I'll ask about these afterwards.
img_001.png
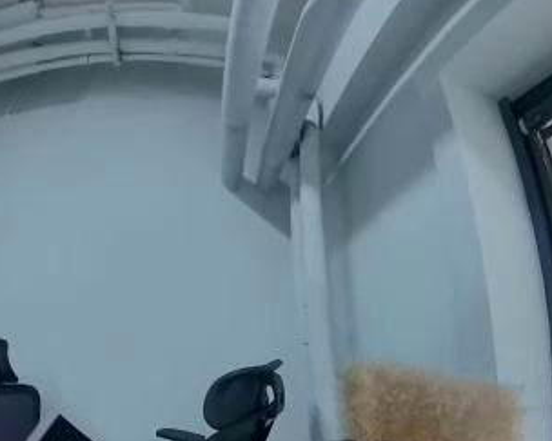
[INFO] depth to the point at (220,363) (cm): 128.0
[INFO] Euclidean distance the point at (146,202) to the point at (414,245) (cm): 141.6
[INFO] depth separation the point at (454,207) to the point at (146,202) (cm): 102.9
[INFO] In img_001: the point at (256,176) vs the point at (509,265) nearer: point at (509,265)
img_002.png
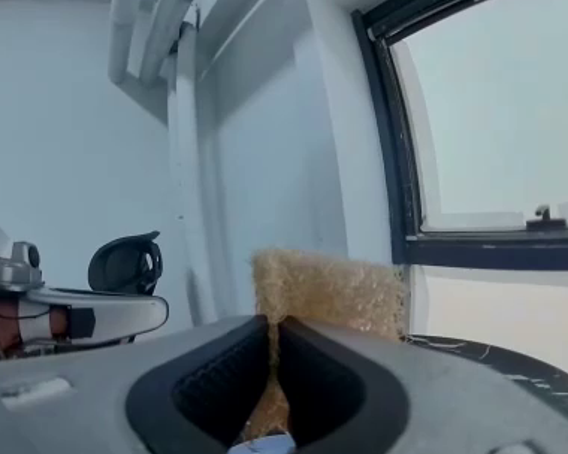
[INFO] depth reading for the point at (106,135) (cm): 102.9
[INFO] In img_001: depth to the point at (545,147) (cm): 56.9
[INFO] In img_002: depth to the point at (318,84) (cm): 53.4
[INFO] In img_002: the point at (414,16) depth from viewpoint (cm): 49.6
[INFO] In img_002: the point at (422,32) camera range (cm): 55.0
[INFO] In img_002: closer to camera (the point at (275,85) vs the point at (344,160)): point at (344,160)
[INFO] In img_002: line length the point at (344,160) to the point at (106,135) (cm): 132.3
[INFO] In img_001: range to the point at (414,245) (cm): 73.6
